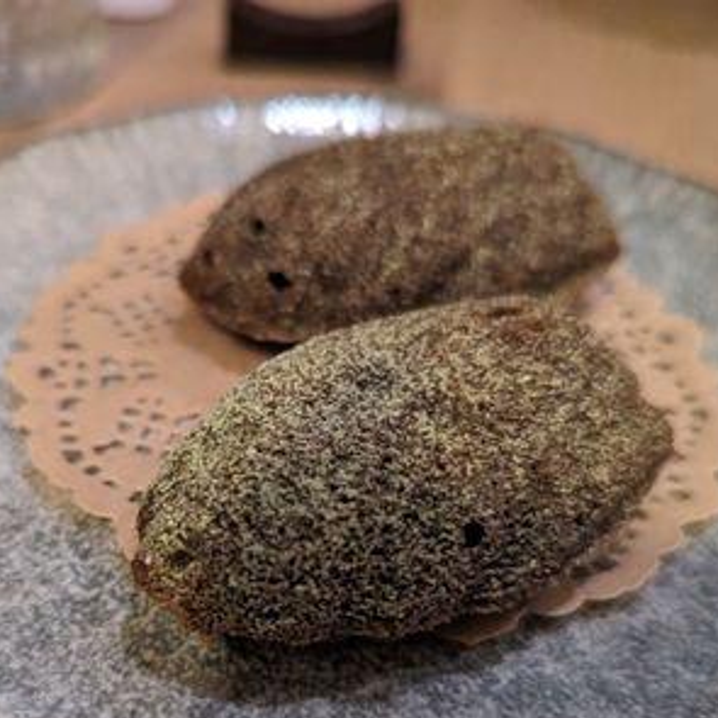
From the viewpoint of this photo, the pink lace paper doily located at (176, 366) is 28.8 centimeters away.
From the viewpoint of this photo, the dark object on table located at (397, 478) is 22.7 centimeters away.
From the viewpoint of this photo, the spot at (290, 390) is 23.5 centimeters away.
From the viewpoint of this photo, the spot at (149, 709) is 22.1 centimeters away.
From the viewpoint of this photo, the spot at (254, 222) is 28.5 centimeters away.
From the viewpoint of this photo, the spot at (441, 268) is 28.1 centimeters away.
